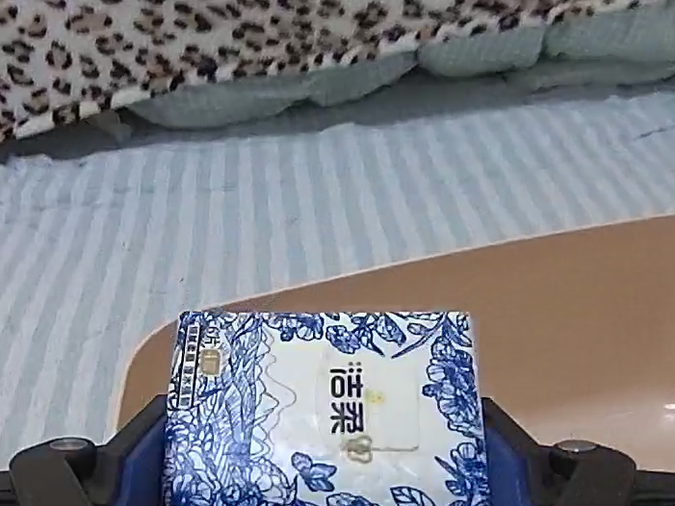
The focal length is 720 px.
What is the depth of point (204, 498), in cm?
11.3
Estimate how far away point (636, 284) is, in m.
0.333
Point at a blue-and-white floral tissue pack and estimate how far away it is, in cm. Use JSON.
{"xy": [305, 429], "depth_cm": 12.0}
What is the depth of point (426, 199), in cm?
57.8
